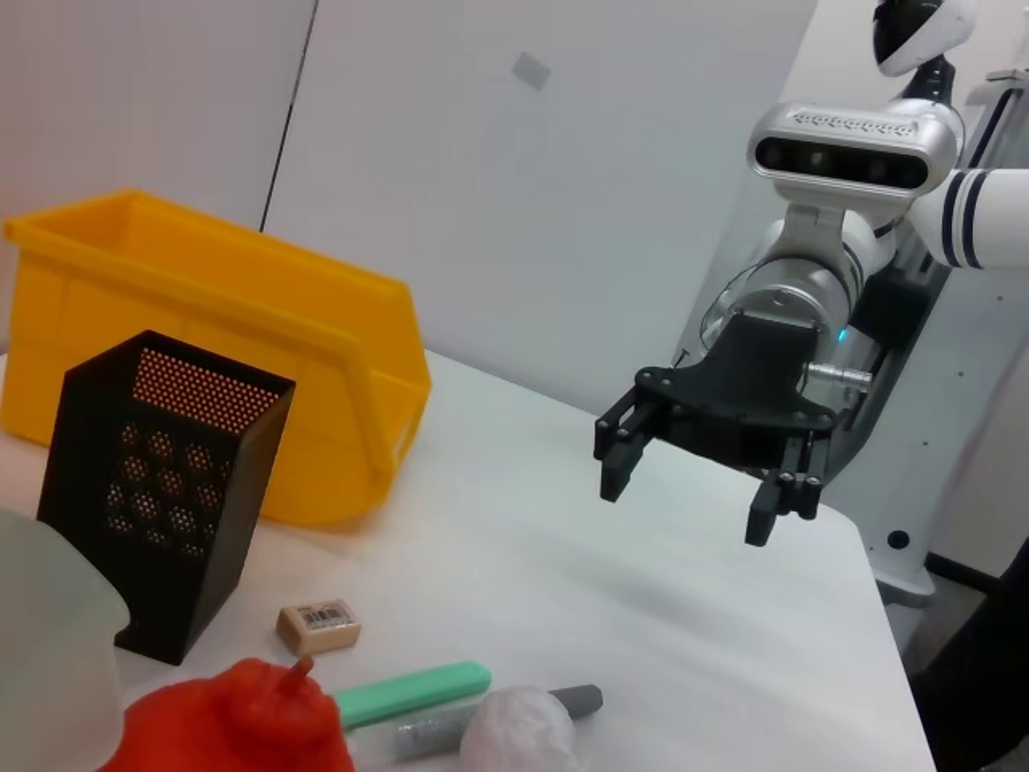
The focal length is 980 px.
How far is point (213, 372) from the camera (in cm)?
44.2
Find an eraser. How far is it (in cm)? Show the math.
Position in the image: (317, 626)
Opposite edges: (276, 634), (359, 623)
Size in pixels = √((359 − 276)² + (634 − 623)²) = 84 px
Real size ≈ 3.7 cm
Distance = focal length × real size / size in pixels = 980 × 3.7 / 84 = 43.2 cm
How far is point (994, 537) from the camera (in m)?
2.765
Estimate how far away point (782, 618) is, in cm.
62.6
